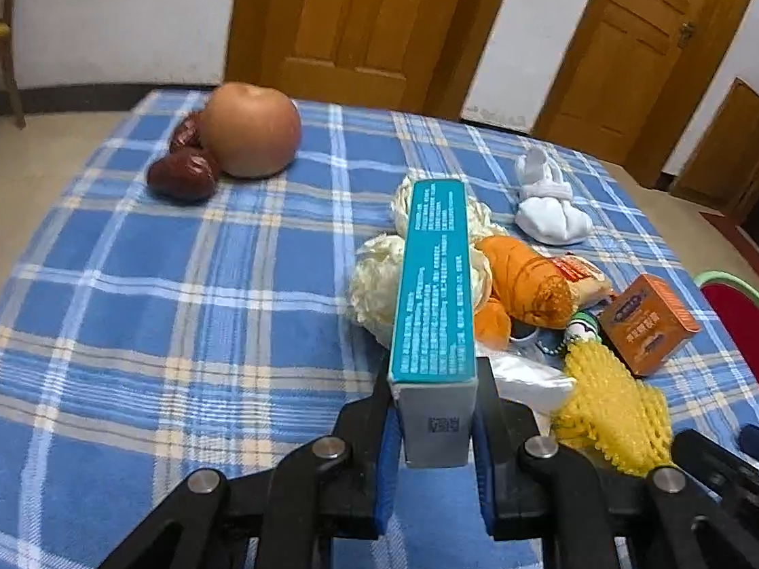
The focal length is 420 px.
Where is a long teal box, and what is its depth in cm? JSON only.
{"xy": [432, 356], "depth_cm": 8.9}
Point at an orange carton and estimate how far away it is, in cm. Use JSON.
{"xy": [643, 322], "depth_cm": 22.9}
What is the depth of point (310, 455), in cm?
7.1
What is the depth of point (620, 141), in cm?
222.8
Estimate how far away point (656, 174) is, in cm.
217.0
